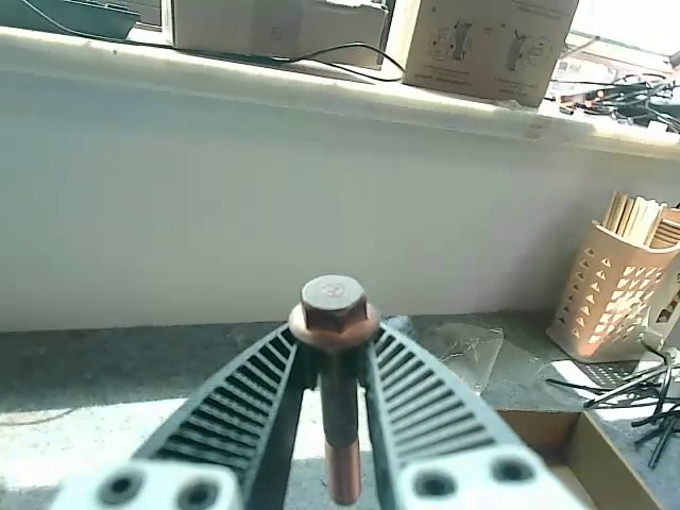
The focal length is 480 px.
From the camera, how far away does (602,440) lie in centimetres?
39.4

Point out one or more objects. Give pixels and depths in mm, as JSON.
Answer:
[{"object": "bolt", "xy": [334, 303], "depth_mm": 117}]

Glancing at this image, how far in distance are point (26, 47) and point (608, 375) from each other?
0.685 metres

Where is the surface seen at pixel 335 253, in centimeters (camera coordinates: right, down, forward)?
(-0.6, -0.1, 54.1)

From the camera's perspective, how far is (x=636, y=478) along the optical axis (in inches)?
14.12

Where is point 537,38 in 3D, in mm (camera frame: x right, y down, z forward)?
(235, -258, 575)

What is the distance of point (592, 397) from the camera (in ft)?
1.765

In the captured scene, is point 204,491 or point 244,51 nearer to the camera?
point 204,491

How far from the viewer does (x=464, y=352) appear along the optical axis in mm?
566

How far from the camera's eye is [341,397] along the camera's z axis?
4.62 inches

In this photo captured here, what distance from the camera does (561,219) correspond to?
2.132 feet

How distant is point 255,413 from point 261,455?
1.1cm

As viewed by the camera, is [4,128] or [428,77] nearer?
[4,128]

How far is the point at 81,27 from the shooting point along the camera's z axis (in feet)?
1.350

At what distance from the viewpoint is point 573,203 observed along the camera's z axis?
2.116ft

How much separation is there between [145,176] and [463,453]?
420 millimetres

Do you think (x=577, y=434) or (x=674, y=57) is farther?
(x=674, y=57)

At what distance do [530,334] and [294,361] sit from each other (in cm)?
60.9
